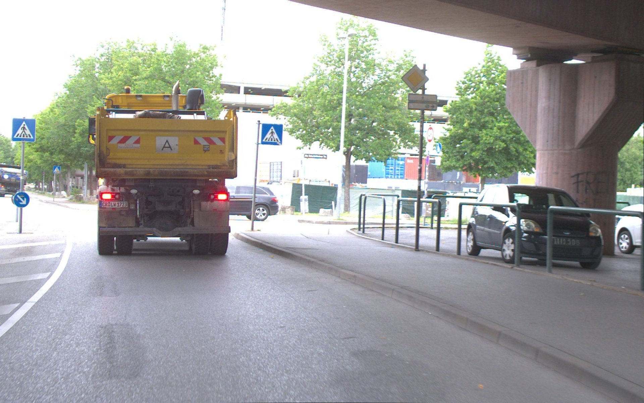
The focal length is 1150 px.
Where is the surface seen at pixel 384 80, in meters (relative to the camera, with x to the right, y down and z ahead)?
(3.57, -6.47, 63.79)

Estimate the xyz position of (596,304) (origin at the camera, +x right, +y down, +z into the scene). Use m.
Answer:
(3.21, 1.23, 13.33)

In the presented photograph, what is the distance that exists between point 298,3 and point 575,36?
246 inches

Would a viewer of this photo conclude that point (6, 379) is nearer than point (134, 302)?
Yes

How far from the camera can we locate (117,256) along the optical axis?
70.4 feet

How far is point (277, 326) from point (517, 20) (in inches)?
564

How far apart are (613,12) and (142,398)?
66.9 feet

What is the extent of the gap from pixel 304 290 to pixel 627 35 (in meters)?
13.9

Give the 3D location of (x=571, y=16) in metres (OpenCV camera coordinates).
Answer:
(5.50, -3.93, 25.15)

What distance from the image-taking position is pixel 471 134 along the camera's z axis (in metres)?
65.3

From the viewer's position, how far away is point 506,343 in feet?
33.9

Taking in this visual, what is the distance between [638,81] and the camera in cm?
2640

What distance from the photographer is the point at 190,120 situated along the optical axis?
25.5 meters

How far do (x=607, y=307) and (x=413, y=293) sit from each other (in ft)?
7.92

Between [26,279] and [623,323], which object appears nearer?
[623,323]

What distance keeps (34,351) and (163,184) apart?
1132 centimetres

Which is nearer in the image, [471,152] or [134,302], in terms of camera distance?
[134,302]

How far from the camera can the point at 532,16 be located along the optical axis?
2452 centimetres

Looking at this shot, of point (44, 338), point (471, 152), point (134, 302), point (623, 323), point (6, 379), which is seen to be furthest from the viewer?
point (471, 152)

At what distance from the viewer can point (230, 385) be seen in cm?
847

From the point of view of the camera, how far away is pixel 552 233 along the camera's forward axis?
19802mm

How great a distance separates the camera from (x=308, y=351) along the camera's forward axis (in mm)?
10267

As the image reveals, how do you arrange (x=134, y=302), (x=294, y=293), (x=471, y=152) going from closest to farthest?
(x=134, y=302), (x=294, y=293), (x=471, y=152)
